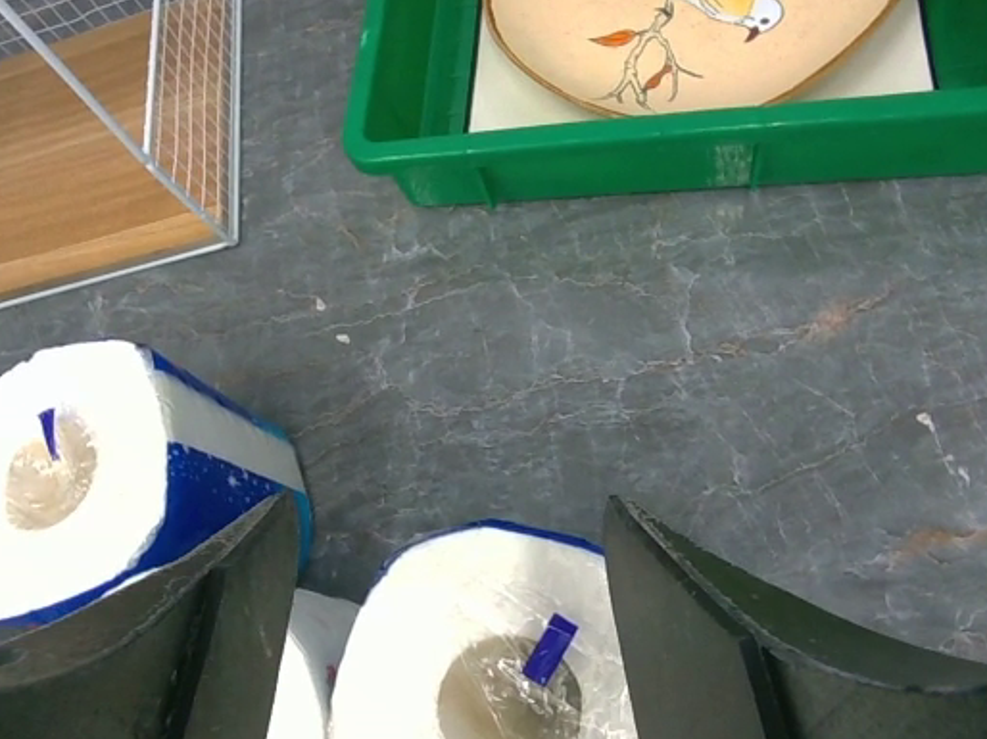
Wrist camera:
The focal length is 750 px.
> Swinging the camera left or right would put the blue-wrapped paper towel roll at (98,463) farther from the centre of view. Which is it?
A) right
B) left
A)
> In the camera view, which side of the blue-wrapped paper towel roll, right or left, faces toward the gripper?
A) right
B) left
A)
